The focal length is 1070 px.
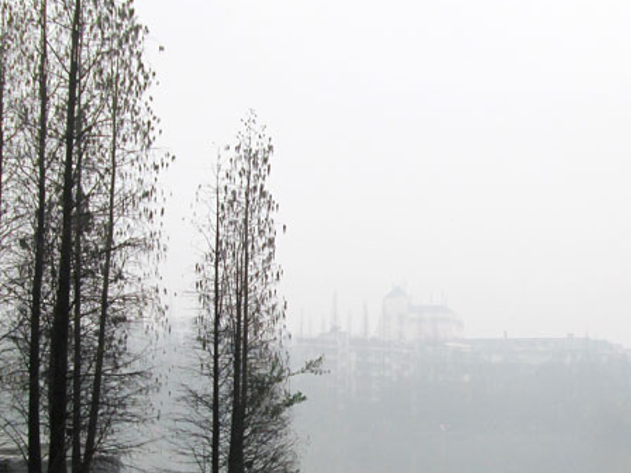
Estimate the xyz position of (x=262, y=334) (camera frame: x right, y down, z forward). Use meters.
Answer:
(-1.19, 2.22, 24.12)

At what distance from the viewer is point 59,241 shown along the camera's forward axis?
18767mm

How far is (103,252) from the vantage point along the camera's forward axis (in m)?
18.4

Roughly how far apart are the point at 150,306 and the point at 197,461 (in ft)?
17.0

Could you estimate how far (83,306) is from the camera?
22550 millimetres

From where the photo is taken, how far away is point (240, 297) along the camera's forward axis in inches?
935

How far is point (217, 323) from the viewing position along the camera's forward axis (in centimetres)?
2270

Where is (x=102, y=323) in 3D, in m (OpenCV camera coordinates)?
(-4.00, 1.65, 20.31)

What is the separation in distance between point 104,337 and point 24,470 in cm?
1183

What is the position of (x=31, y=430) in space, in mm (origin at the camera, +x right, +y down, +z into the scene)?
(-4899, 3359, 18562)

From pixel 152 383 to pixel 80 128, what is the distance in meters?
5.64

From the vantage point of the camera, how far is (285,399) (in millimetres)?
23098

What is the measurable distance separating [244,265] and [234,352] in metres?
2.00

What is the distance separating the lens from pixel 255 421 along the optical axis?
23234 mm

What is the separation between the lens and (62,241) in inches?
691

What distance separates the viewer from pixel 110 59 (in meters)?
19.4

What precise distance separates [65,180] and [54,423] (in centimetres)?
403
